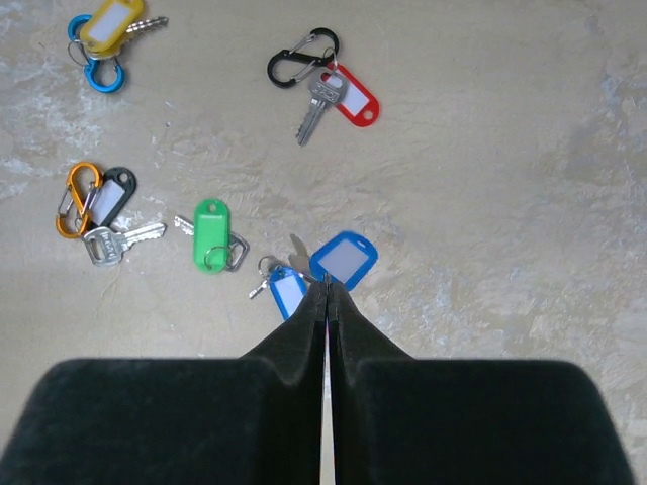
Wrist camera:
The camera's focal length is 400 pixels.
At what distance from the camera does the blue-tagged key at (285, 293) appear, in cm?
~26.3cm
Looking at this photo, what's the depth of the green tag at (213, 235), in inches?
~10.2in
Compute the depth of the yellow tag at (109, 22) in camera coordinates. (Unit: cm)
~24.8cm
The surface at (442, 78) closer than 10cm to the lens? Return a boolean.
false
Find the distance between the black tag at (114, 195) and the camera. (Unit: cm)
~26.0cm
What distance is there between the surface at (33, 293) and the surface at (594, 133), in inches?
~15.6in
